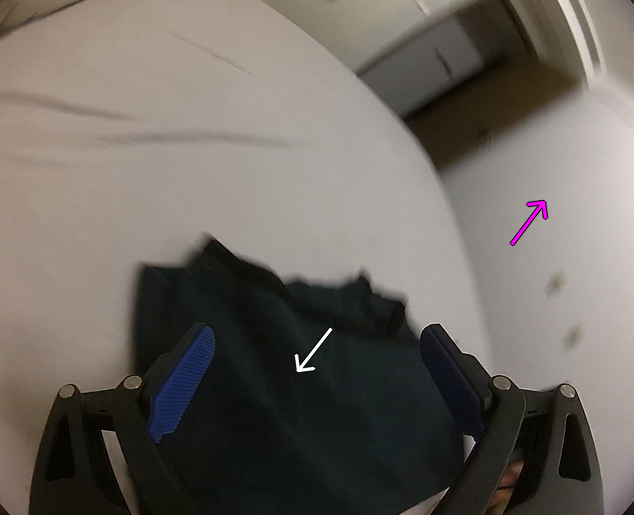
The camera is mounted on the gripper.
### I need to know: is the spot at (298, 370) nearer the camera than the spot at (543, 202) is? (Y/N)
Y

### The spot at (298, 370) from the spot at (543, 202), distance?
About 85.6 inches, straight-line.

